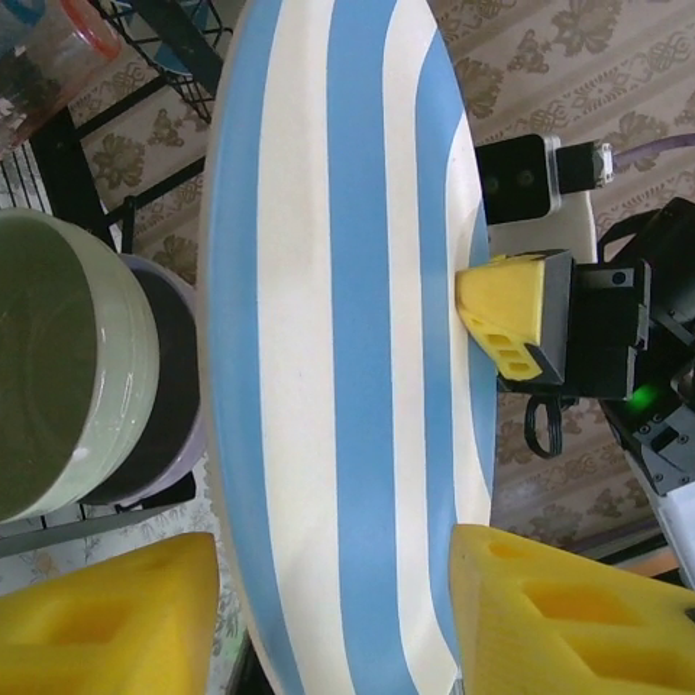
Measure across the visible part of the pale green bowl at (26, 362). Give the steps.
Actual size ≈ 14.8 cm
Edge pixels: (5, 211), (57, 509)
Apparent size = √((57 − 5)² + (509 − 211)²) = 303 px
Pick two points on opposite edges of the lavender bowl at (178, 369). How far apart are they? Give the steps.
Actual size ≈ 13.8 cm
Edge pixels: (138, 504), (175, 275)
Apparent size = √((175 − 138)² + (504 − 275)²) = 232 px
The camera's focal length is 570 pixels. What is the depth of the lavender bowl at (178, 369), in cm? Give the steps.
Depth = focal length × actual size / apparent size = 570 × 13.8 / 232 = 33.9 cm
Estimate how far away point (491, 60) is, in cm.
62.4
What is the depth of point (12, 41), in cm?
32.7
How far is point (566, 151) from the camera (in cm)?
26.8
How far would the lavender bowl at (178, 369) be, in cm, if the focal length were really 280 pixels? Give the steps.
Depth = focal length × actual size / apparent size = 280 × 13.8 / 232 = 16.7 cm
